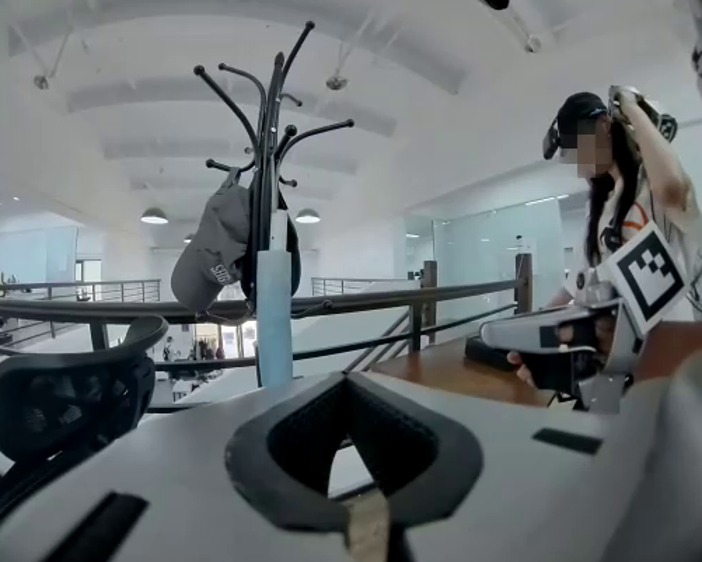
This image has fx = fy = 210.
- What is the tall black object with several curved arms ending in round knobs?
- It is a coat stand.
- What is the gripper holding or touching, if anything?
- The gripper does not appear to be holding anything.
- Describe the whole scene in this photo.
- This is a wide-angle view of a bright indoor space with a high white ceiling, and railings overlooking a lower level. A mesh-backed chair is on the left, and on the right a person with long dark hair and a cap is beside a device with a black-and-white square marker. Hanging lamps and glass panels can be seen in the background.
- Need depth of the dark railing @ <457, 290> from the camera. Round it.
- ~1.24 m.
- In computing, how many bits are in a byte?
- Eight bits
